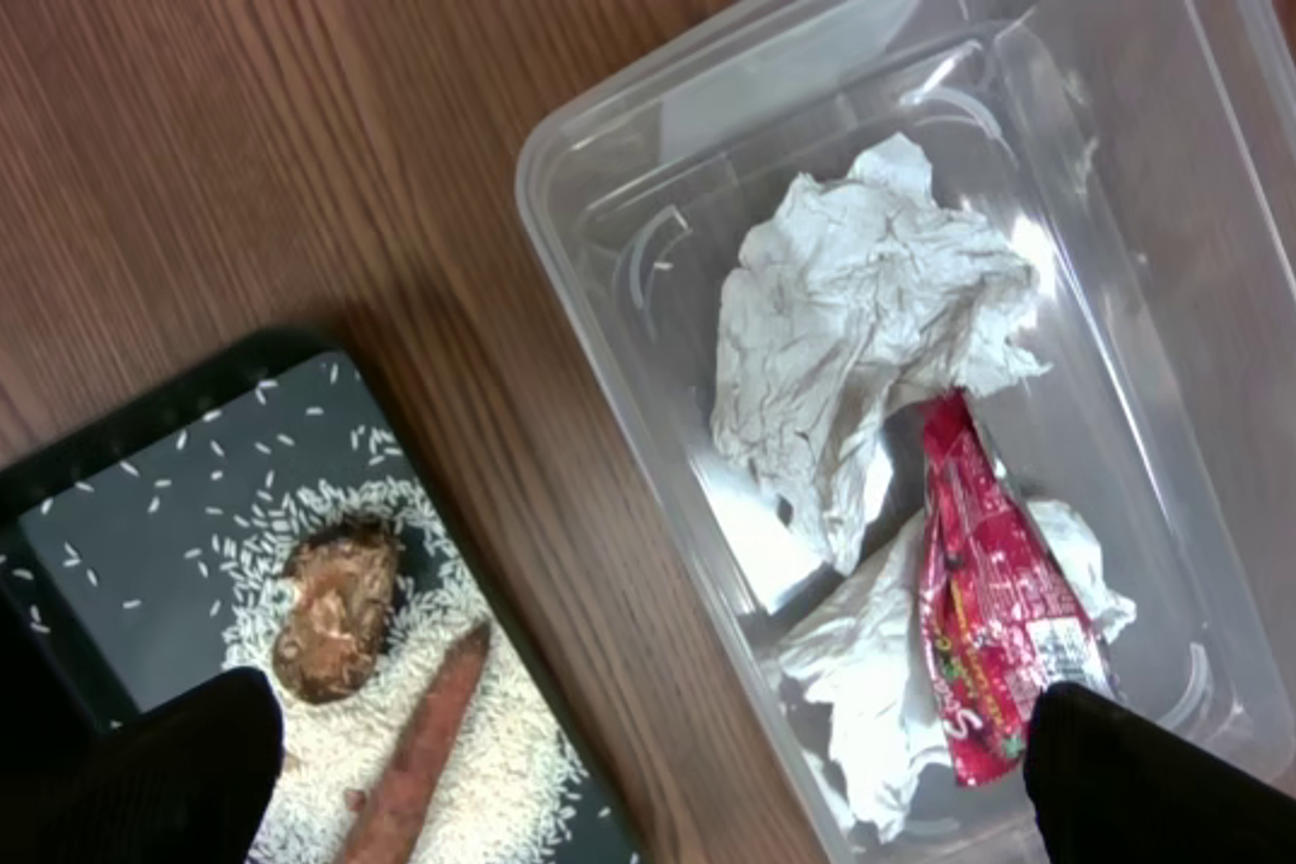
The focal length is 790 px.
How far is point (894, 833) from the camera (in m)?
0.31
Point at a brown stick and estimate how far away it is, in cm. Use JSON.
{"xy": [447, 698], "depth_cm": 29.4}
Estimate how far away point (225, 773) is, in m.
0.08
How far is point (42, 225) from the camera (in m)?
0.28
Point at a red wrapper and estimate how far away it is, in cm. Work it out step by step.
Pixel: (1010, 638)
Endpoints: (920, 601), (1058, 567)
Apparent size = sqrt((1058 - 920)^2 + (601 - 567)^2) = 142 px
Real size ≈ 4.8 cm
Distance from the camera = focal length * real size / apparent size = 790 * 4.8 / 142 = 26.7 cm
